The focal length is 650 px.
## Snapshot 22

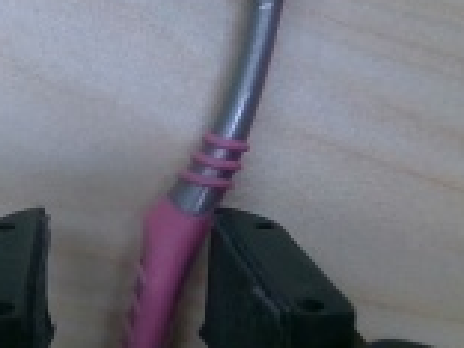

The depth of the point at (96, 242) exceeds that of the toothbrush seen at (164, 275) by 22 mm.
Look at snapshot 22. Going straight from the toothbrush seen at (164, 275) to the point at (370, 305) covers 48 mm.
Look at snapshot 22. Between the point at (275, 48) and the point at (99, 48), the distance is 32 mm.
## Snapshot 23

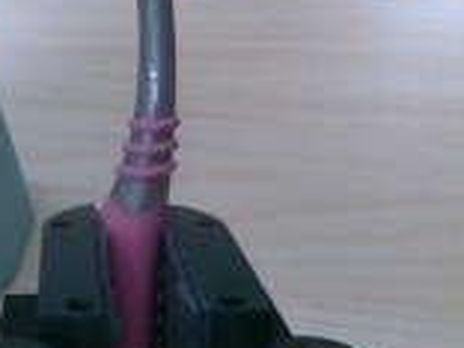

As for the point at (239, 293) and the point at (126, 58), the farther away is the point at (126, 58).
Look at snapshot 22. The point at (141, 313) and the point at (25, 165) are 37 mm apart.
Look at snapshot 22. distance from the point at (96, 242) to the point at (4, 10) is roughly 46 mm
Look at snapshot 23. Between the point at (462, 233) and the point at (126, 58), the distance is 167 mm.
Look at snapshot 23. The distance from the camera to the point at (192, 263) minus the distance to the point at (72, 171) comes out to -195 mm.
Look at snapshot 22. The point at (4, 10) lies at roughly 115 mm from the camera.
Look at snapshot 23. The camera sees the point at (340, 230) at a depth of 263 mm.
